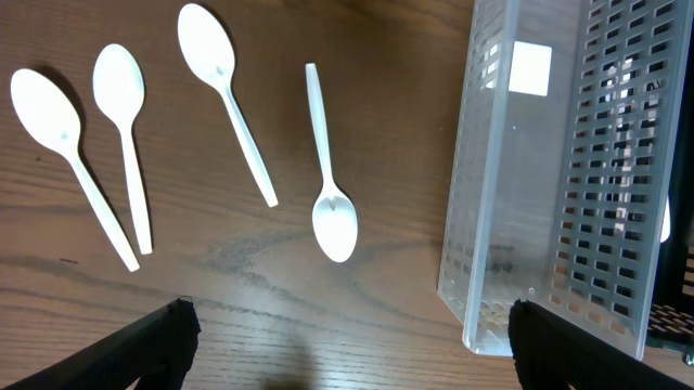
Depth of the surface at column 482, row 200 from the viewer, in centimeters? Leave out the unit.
22.9
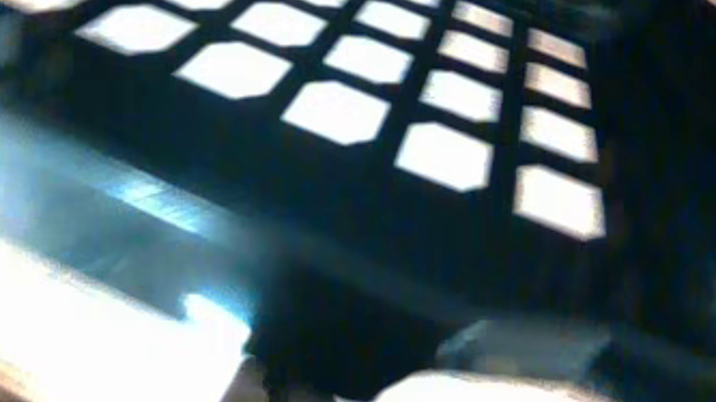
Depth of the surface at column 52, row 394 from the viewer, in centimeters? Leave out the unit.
20.7
